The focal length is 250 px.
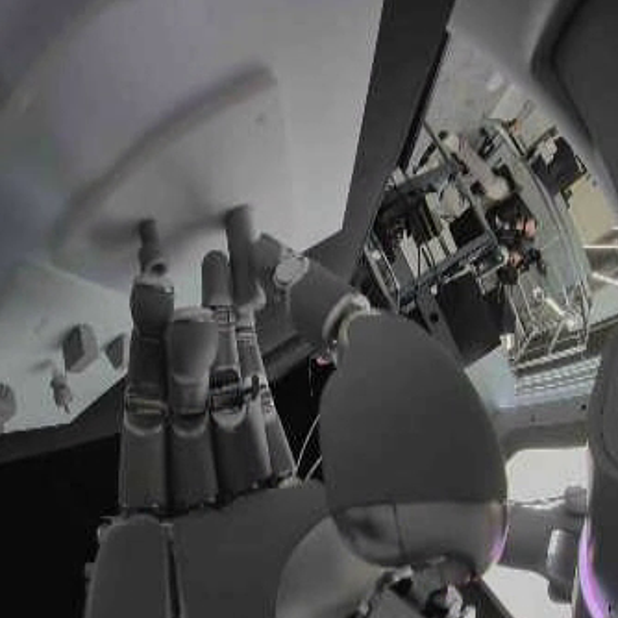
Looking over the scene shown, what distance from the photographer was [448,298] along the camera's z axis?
110.5cm

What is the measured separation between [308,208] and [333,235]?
82 millimetres

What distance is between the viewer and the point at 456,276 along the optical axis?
1194mm

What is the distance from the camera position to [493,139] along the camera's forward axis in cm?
170.7

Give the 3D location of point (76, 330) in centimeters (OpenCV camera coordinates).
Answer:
(-14.0, 0.7, 11.0)

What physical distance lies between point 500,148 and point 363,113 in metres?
2.576

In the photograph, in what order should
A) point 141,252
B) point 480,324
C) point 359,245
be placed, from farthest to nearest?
point 480,324 > point 359,245 > point 141,252

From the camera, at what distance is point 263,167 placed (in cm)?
11.8

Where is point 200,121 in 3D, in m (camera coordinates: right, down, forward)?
(-0.039, -0.057, 0.078)

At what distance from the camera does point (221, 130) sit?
87mm

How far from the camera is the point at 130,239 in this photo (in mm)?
96

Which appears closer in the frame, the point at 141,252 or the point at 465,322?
the point at 141,252

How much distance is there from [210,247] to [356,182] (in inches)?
4.71

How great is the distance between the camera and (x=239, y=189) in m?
0.120

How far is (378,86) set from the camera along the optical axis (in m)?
0.113

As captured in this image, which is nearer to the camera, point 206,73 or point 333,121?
point 206,73

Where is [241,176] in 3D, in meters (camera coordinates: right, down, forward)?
(-0.033, -0.053, 0.114)

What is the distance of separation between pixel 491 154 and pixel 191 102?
2.629 metres

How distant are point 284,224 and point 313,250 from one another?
0.269ft

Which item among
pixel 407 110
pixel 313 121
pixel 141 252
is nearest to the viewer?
pixel 141 252

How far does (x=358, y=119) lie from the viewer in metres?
0.126

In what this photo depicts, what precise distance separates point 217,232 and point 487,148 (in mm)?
2642

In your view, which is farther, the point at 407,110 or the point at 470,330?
the point at 470,330
